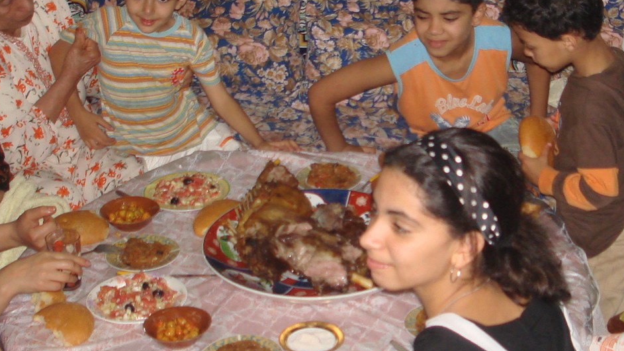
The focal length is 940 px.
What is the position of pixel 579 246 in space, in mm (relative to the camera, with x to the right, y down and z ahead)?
(931, 249, 3209)

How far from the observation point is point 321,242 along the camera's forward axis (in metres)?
2.71

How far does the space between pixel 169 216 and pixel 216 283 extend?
18.8 inches

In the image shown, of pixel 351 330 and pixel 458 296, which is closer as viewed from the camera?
pixel 458 296

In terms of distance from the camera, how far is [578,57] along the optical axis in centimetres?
317

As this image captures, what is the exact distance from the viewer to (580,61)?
125 inches

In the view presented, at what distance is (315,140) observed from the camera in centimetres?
461

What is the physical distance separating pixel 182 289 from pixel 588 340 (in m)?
1.16

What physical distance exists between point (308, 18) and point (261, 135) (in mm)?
964

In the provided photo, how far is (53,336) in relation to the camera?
98.5 inches

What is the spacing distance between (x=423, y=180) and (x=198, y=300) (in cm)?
93

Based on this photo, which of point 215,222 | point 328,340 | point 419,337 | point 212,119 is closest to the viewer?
point 419,337

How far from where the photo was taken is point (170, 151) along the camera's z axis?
423 centimetres

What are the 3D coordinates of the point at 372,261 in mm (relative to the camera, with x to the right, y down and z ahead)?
(133, 190, 2063)

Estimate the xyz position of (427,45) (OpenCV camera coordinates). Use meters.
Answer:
(0.48, -0.54, 3.84)

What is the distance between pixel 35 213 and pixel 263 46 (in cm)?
219

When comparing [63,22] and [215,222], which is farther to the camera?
[63,22]

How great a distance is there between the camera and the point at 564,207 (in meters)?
3.28

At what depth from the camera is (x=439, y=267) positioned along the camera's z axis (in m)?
2.03

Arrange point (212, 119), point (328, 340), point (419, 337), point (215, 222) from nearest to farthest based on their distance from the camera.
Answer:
1. point (419, 337)
2. point (328, 340)
3. point (215, 222)
4. point (212, 119)

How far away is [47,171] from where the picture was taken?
4176 mm

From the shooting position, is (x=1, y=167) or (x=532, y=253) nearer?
(x=532, y=253)

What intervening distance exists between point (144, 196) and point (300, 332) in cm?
103
